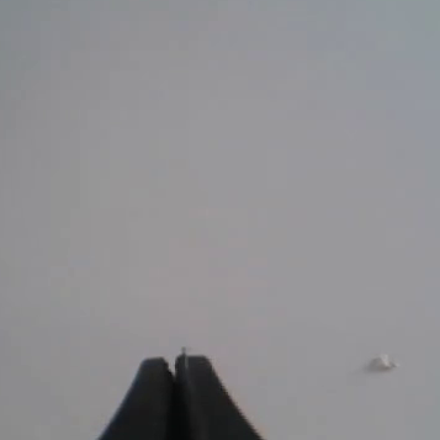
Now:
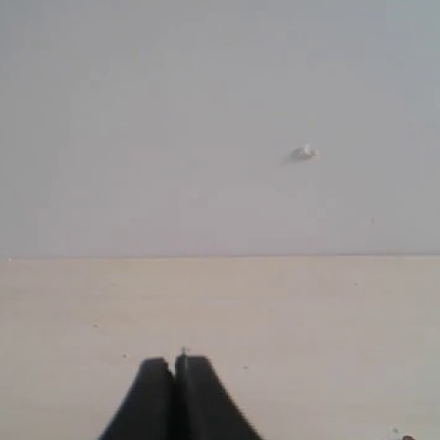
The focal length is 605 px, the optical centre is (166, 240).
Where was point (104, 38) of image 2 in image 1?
[169, 247]
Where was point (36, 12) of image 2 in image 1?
[103, 223]
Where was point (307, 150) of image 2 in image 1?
[386, 362]
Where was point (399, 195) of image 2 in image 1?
out of view
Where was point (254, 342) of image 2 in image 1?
out of view
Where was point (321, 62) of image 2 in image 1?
[396, 274]
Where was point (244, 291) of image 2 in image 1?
out of view
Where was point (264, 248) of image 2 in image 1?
out of view
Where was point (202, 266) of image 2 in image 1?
out of view
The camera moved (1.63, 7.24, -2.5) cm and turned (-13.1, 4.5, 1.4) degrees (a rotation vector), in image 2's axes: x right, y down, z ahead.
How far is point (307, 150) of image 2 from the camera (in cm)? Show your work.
Same point in image 1: (386, 362)
Lens distortion: small
With the camera's turn undone = (386, 362) rotated by (13.1, -4.5, -1.4) degrees = (331, 216)
Disparity in y = 216 - 150 = 66 px
Pixels from centre = 216 - 240 = -24 px
Depth = (focal length × move down - pixels from centre × move ahead) / disparity = (605 × 7.24 - (-24) × (-2.5)) / 66 = (4380.2 - 60) / 66 = 4320.2 / 66 = 65.5 cm
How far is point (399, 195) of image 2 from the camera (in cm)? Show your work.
Same point in image 1: out of view, so can't triangulate
Depth ≈ 67.6 cm
